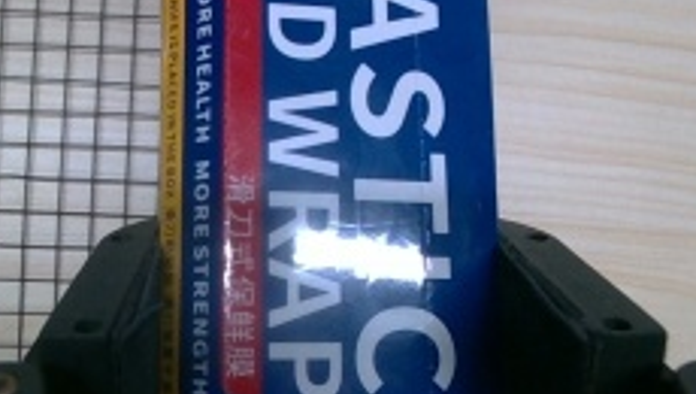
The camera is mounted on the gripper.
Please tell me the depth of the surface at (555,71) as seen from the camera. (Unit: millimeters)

292 millimeters.

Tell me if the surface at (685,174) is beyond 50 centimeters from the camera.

No.

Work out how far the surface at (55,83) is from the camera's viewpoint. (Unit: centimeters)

24.7 centimeters.

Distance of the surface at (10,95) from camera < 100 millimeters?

No.

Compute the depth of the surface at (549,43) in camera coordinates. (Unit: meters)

0.293 meters.

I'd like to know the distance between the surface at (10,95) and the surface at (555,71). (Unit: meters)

0.223 meters.

